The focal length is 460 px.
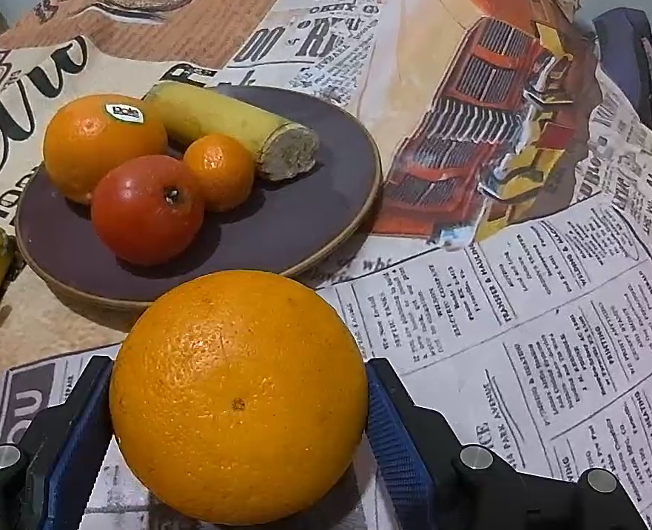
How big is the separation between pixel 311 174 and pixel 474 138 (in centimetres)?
9.8

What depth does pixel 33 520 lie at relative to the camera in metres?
0.055

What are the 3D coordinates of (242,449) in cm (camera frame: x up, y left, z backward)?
(-3.8, 1.6, -8.7)

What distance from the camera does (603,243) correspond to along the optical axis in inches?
7.71

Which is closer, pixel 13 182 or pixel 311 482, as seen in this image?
pixel 311 482

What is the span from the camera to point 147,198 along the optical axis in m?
0.168

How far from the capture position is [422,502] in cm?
7.3

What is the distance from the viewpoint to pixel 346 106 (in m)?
0.279

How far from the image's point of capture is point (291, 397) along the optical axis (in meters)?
0.092

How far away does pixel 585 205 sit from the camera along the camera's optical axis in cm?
21.2

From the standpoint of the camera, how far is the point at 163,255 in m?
0.175

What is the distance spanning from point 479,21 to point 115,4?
14.06 inches

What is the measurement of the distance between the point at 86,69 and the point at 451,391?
379mm

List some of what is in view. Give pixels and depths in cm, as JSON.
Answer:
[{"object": "dark purple plate", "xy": [317, 209], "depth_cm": 21.1}, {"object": "red tomato", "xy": [148, 211], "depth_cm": 16.8}, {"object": "small mandarin", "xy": [220, 170], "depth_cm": 19.9}, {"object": "printed tablecloth", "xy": [583, 328], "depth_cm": 17.0}, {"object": "large orange", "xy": [239, 398], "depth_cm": 8.9}]

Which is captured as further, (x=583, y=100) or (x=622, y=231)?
(x=583, y=100)

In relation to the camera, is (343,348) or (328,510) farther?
(328,510)

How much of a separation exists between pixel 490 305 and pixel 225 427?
12.9 cm

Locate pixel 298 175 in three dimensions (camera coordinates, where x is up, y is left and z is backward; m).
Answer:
(0.047, 0.014, -0.238)
